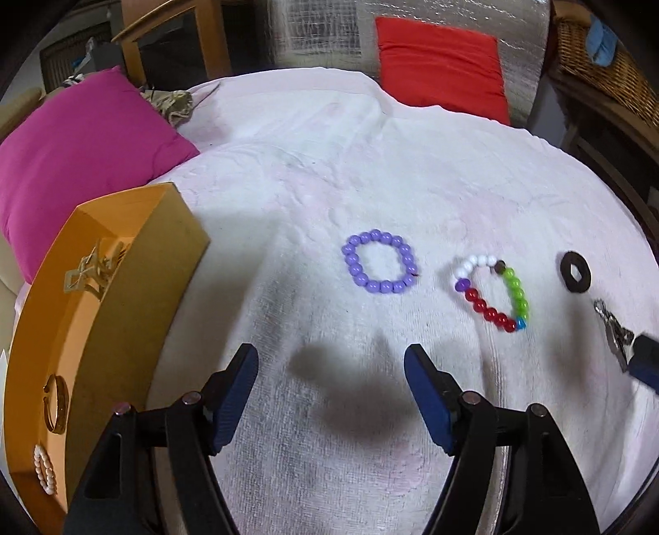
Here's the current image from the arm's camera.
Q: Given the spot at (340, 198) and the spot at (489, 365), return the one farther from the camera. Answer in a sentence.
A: The spot at (340, 198) is farther.
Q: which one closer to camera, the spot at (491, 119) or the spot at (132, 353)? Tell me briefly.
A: The spot at (132, 353).
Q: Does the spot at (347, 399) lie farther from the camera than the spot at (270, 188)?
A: No
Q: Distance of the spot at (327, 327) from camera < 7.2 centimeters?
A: No
